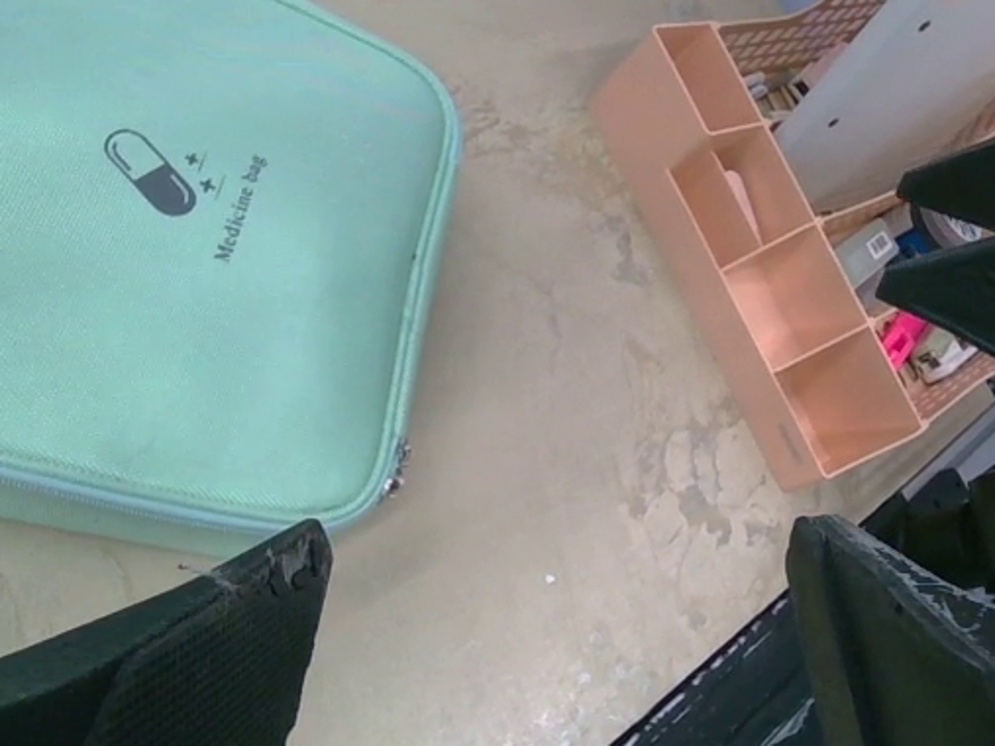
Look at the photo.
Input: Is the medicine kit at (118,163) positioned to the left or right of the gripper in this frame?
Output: Left
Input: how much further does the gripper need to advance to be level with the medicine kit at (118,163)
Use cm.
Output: 20.7 cm
